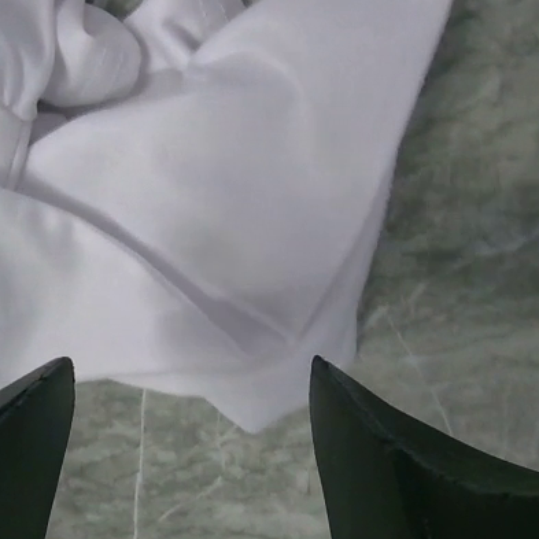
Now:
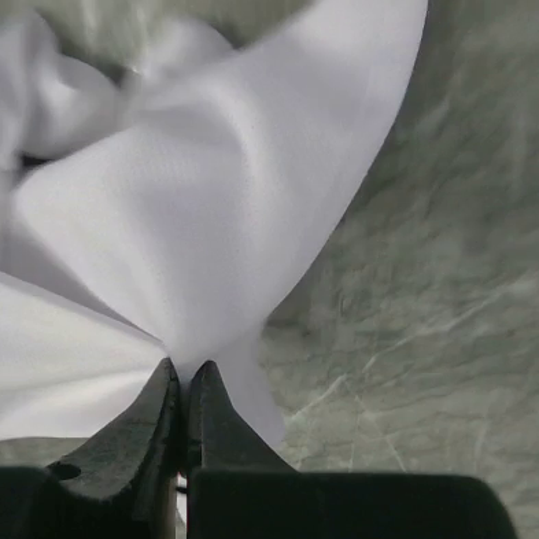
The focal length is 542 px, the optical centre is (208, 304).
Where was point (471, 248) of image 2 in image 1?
out of view
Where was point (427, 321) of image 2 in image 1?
[489, 239]
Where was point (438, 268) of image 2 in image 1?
[507, 170]
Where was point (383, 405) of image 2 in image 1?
[430, 346]
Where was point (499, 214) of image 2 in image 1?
out of view
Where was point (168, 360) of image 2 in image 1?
moved
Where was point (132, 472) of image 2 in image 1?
on the gripper
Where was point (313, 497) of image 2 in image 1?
on the gripper
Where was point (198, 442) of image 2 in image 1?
on the gripper
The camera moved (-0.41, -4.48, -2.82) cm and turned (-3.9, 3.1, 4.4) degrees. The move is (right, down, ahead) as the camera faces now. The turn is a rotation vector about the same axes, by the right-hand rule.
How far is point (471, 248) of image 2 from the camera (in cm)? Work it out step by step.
Match in image 1: out of view, so can't triangulate
Depth ≈ 18.5 cm
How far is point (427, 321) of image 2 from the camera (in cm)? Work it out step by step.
Match in image 1: (489, 239)
Lens distortion: small
With the camera's turn undone = (489, 239) rotated by (3.9, -3.1, -4.4) degrees = (449, 183)
Disparity in y = 183 - 321 = -138 px
Pixels from centre = 183 - 304 = -121 px
Depth = (focal length * move down - pixels from centre * move ahead) / disparity = (542 * (-4.48) - (-121) * (-2.82)) / (-138) = (-2428.16 - 341.22) / (-138) = -2769.38 / (-138) = 20.1 cm
